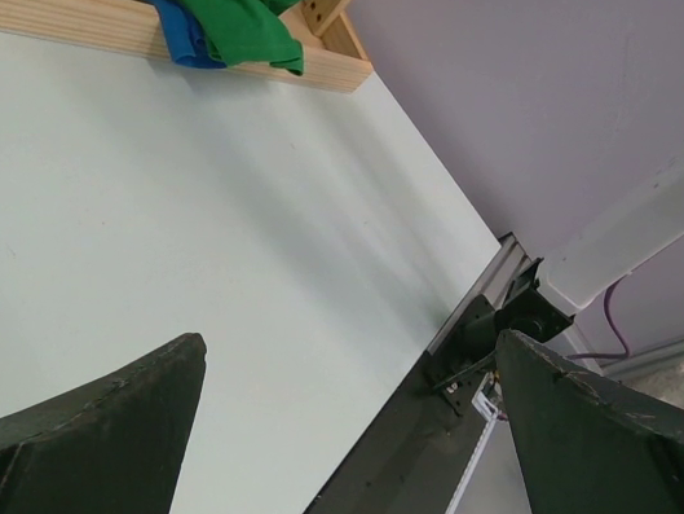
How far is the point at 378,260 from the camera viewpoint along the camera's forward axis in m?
0.616

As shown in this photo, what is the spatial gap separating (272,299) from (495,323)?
0.856 ft

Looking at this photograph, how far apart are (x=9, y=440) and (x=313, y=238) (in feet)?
1.611

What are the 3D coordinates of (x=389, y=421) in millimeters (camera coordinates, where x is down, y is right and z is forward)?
(167, 49, 505)

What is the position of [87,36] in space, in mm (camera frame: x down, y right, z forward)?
(-202, -235, 479)

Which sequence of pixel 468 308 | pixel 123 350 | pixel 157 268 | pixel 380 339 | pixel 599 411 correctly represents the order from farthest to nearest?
pixel 468 308
pixel 380 339
pixel 157 268
pixel 123 350
pixel 599 411

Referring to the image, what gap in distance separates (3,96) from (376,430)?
1.418 feet

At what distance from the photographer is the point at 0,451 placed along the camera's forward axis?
2.56 inches

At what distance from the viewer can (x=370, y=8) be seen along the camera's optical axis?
859 mm

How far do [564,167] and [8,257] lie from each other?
2.442 ft

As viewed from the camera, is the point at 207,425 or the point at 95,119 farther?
the point at 95,119

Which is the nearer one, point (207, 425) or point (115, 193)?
point (207, 425)

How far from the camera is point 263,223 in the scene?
524 millimetres

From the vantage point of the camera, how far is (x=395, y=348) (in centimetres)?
56.2

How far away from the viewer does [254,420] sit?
1.360 ft

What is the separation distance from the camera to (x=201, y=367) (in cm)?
14.7

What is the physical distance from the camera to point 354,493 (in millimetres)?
440

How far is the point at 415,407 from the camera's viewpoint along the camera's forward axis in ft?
1.760

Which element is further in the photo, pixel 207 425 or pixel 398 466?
pixel 398 466

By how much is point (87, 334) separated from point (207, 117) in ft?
0.898

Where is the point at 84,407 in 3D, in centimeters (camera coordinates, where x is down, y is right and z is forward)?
(2.7, -4.6, 8.9)

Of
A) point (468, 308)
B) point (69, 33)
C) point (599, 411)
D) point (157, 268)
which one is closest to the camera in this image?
point (599, 411)

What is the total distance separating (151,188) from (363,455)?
1.024 ft
